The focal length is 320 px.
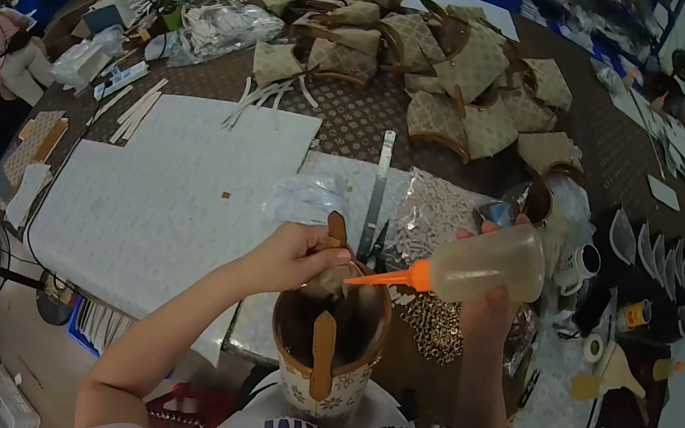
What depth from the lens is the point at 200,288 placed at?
0.31 meters

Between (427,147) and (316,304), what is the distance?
62.6cm

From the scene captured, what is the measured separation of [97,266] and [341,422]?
777mm

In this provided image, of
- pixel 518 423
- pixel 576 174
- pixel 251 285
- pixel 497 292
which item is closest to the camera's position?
pixel 497 292

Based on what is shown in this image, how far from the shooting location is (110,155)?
2.743 feet

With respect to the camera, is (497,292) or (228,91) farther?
(228,91)

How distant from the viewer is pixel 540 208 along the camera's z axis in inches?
28.72

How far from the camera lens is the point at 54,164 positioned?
0.84m

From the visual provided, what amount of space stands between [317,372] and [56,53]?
2989 mm

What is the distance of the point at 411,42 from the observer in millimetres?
877

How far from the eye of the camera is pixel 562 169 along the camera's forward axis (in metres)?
0.83

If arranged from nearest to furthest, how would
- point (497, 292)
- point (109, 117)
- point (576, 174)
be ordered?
1. point (497, 292)
2. point (576, 174)
3. point (109, 117)

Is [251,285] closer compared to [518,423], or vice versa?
[251,285]

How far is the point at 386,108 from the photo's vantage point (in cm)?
94.2

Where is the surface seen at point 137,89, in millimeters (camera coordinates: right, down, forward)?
(-758, -506, 985)

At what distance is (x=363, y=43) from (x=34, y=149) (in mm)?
1373

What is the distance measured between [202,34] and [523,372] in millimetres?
1535

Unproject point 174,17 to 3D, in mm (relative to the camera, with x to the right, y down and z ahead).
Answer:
(-693, -910, 1097)

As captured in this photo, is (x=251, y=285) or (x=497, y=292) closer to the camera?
(x=497, y=292)

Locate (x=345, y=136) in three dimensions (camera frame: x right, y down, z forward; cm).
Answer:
(1.3, -21.6, 88.2)

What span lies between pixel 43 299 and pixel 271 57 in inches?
77.96

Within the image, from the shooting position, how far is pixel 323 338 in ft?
0.79

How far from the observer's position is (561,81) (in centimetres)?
90.4
